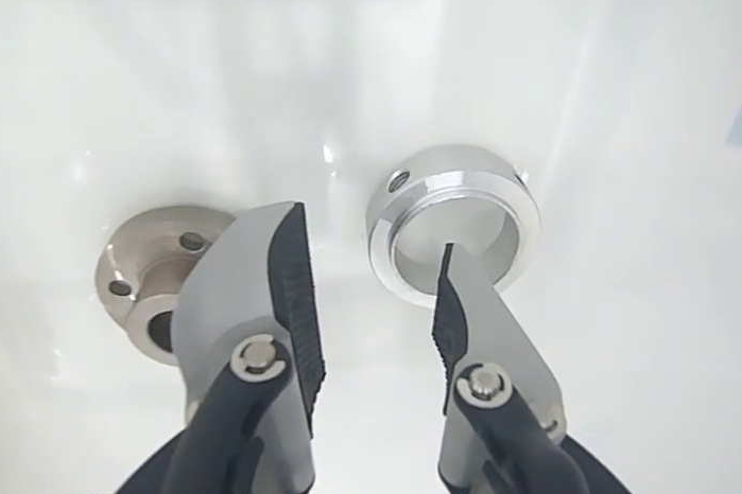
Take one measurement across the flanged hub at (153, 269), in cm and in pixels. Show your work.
Physical size: about 4.0 cm
Opposite edges: (127, 335), (180, 205)
Apparent size = sqrt((180 - 127)^2 + (335 - 205)^2) = 140 px
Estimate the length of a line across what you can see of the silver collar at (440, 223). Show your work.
Physical size: about 4.8 cm
Opposite edges: (366, 240), (537, 203)
Apparent size = sqrt((537 - 366)^2 + (240 - 203)^2) = 175 px
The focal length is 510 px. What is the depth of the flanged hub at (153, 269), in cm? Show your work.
Depth = focal length * physical size / apparent size = 510 * 4.0 / 140 = 14.6 cm
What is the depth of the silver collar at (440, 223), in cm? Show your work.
Depth = focal length * physical size / apparent size = 510 * 4.8 / 175 = 14.0 cm
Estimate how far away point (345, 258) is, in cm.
16.1
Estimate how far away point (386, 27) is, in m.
0.12
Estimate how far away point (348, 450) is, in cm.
22.8
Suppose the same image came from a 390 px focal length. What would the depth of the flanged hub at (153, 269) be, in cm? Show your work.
Depth = focal length * physical size / apparent size = 390 * 4.0 / 140 = 11.1 cm
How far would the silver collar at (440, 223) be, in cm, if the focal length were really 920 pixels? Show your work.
Depth = focal length * physical size / apparent size = 920 * 4.8 / 175 = 25.2 cm
